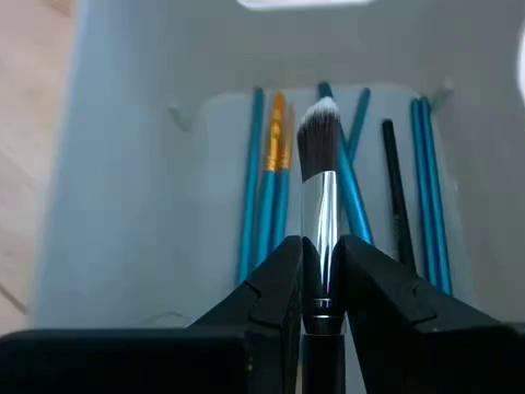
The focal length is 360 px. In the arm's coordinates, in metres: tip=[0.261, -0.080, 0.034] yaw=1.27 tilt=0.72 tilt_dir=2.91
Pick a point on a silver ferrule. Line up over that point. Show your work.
Silver ferrule: pixel (319, 192)
Where the gripper would land: (327, 258)
Offset right in the image: about -0.002 m
Offset up in the image: about 0.016 m
Image right, in the arm's axes = (cos(yaw), sin(yaw)) = (cos(1.27), sin(1.27)) = (0.296, 0.955)
Image up, in the arm's axes = (-sin(yaw), cos(yaw)) = (-0.955, 0.296)
Move = offset right * image right + offset up * image up = -0.002 * (0.296, 0.955) + 0.016 * (-0.955, 0.296) = (-0.016, 0.003) m
Target = tip + move = (0.261, -0.080) + (-0.016, 0.003) = (0.245, -0.077) m
Distance to move = sqrt((-0.016)^2 + 0.003^2) = 0.016 m
Lined up already (within 0.02 m)? 0.016 < 0.02, so yes
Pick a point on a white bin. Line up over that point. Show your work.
White bin: pixel (176, 56)
Where the gripper would land: (327, 258)
Offset right in the image: about -0.062 m
Offset up in the image: about 0.090 m
Image right, in the arm's axes = (cos(yaw), sin(yaw)) = (cos(1.27), sin(1.27)) = (0.296, 0.955)
Image up, in the arm's axes = (-sin(yaw), cos(yaw)) = (-0.955, 0.296)
Move = offset right * image right + offset up * image up = -0.062 * (0.296, 0.955) + 0.090 * (-0.955, 0.296) = (-0.104, -0.033) m
Target = tip + move = (0.261, -0.080) + (-0.104, -0.033) = (0.157, -0.113) m
Distance to move = sqrt((-0.104)^2 + (-0.033)^2) = 0.109 m
Lined up already (within 0.02 m)? 0.109 >= 0.02, so no
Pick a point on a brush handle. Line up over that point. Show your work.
Brush handle: pixel (258, 96)
Where the gripper would land: (327, 258)
Offset right in the image: about -0.032 m
Offset up in the image: about 0.092 m
Image right, in the arm's axes = (cos(yaw), sin(yaw)) = (cos(1.27), sin(1.27)) = (0.296, 0.955)
Image up, in the arm's axes = (-sin(yaw), cos(yaw)) = (-0.955, 0.296)
Move = offset right * image right + offset up * image up = -0.032 * (0.296, 0.955) + 0.092 * (-0.955, 0.296) = (-0.097, -0.003) m
Target = tip + move = (0.261, -0.080) + (-0.097, -0.003) = (0.164, -0.083) m
Distance to move = sqrt((-0.097)^2 + (-0.003)^2) = 0.097 m
Lined up already (within 0.02 m)? 0.097 >= 0.02, so no
